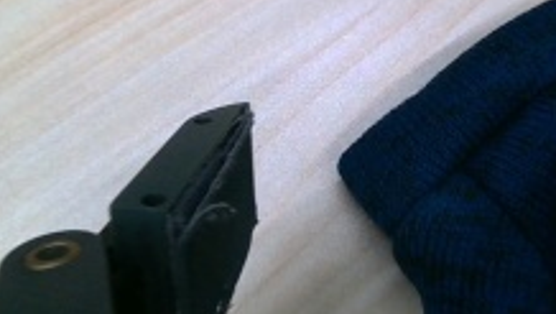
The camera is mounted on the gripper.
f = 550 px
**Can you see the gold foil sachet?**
nope

